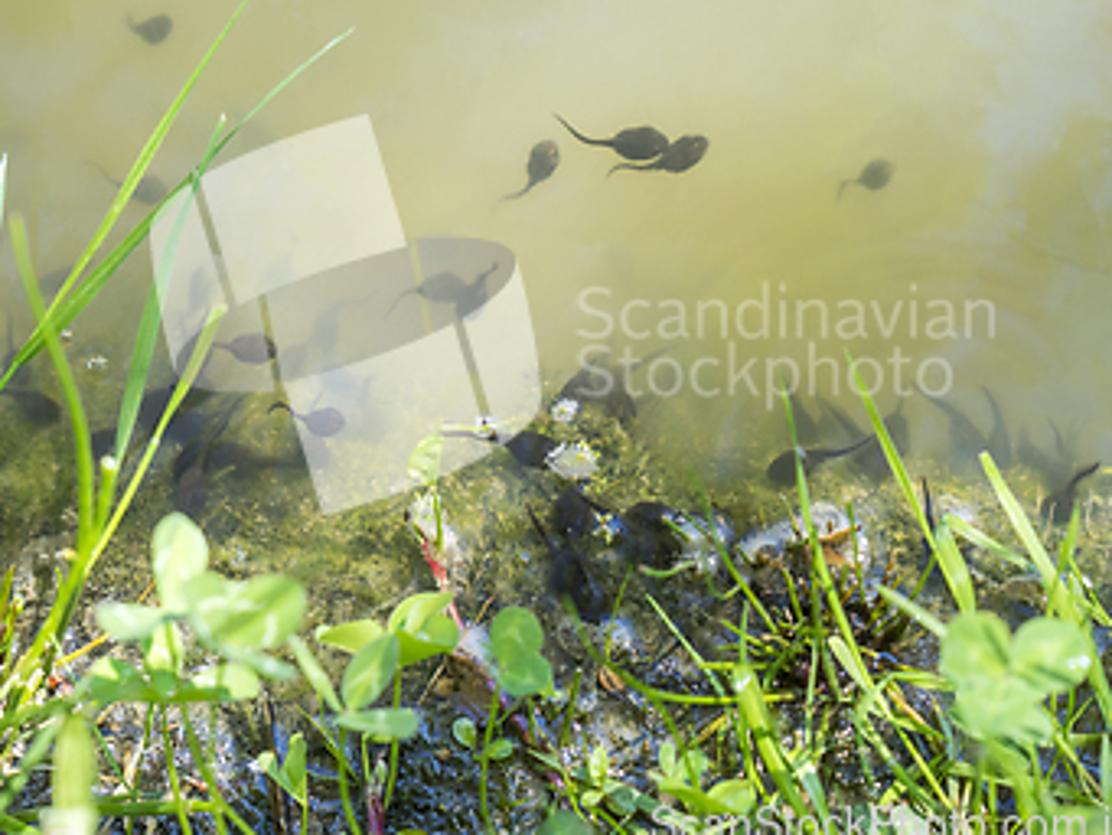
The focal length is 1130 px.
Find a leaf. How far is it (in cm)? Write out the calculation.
Location: (252, 614)
Opposite edges: (200, 631), (304, 598)
Size in the image = sqrt((304 - 200)^2 + (631 - 598)^2) = 109 px
True size ≈ 1.9 cm
Depth = focal length * true size / size in the image = 1130 * 1.9 / 109 = 19.7 cm
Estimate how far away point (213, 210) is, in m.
0.40
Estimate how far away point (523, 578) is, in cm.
32.3
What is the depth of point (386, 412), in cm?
36.2
